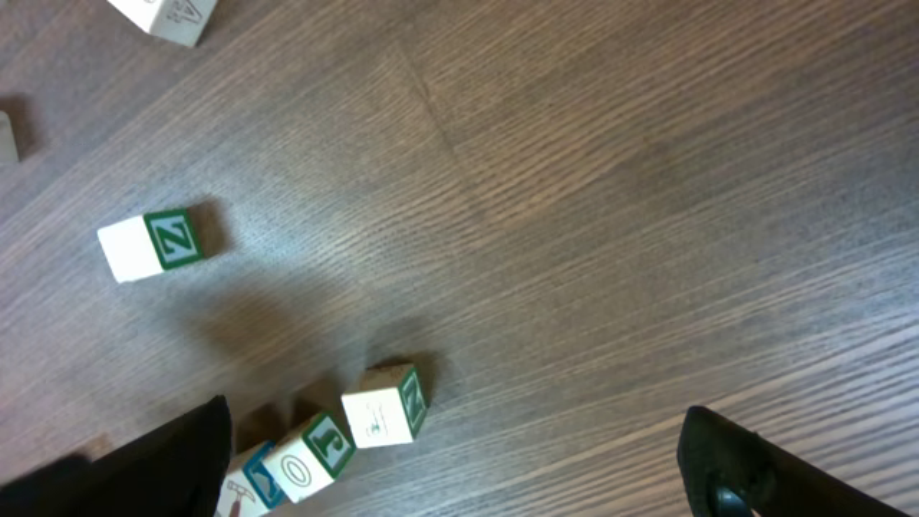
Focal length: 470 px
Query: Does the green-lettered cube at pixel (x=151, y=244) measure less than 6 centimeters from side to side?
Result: Yes.
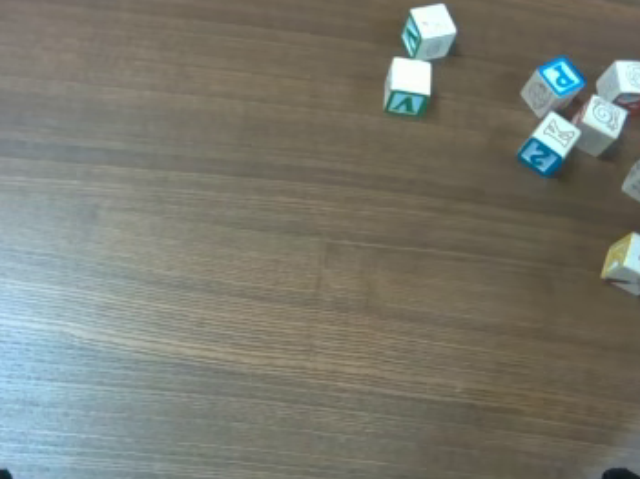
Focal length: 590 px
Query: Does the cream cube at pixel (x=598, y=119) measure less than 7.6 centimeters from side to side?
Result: Yes.
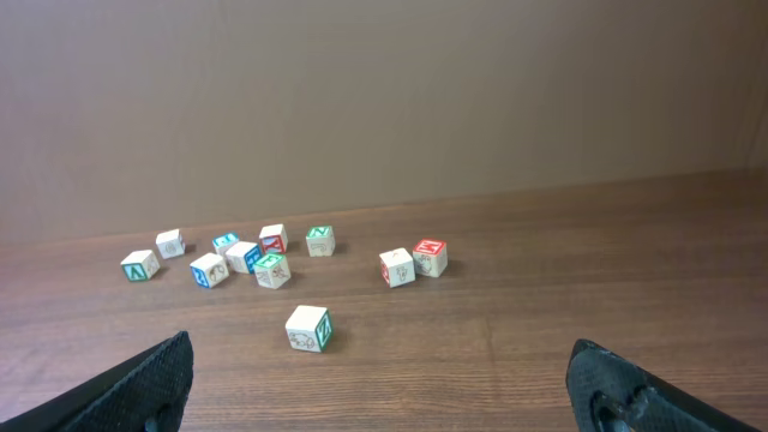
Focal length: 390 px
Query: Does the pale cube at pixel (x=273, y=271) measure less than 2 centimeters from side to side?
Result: No.
